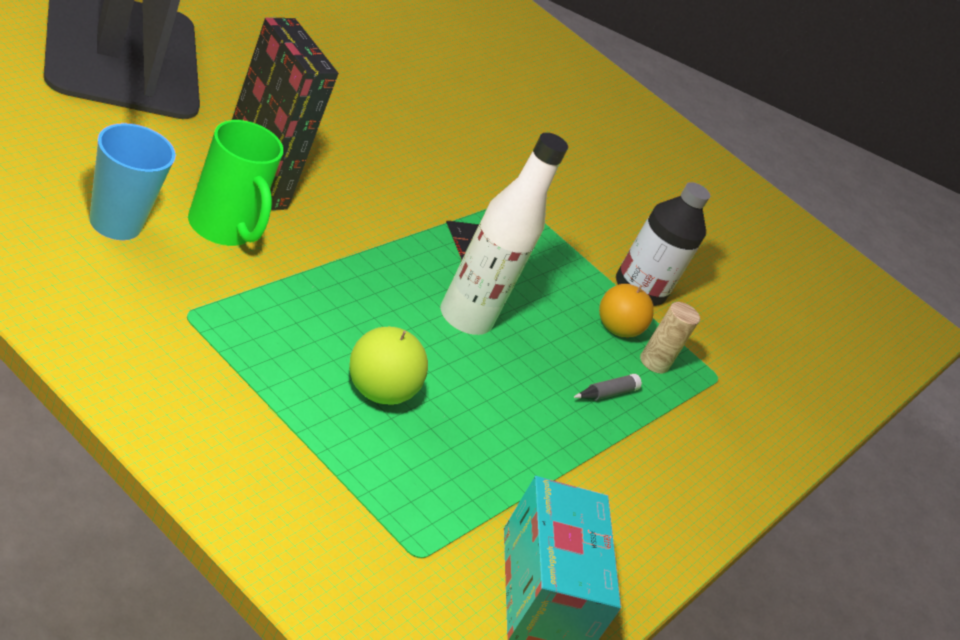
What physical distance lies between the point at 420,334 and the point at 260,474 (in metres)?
0.282

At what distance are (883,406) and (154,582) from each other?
119.0 cm

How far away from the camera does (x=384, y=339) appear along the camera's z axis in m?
1.282

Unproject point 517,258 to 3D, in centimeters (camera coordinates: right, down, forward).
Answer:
(3.8, -6.2, 138.8)

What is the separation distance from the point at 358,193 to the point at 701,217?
1.273ft

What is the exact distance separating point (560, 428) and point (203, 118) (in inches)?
21.36

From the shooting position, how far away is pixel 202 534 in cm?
112.2

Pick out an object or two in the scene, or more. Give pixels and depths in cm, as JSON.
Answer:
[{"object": "box", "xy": [286, 97], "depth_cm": 139.8}, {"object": "marker", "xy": [611, 387], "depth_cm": 144.4}]

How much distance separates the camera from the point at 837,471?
10.297ft

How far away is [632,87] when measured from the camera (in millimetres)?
2033

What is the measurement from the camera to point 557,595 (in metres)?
1.123

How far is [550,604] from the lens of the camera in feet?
3.708

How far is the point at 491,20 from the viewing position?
202.0 centimetres

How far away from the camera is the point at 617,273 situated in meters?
1.631

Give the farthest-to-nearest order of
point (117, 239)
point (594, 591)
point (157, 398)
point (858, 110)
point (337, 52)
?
point (858, 110) → point (337, 52) → point (117, 239) → point (157, 398) → point (594, 591)

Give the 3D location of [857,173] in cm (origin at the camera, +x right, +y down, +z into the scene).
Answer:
(118.8, -46.1, 435.8)

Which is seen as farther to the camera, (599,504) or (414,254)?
(414,254)
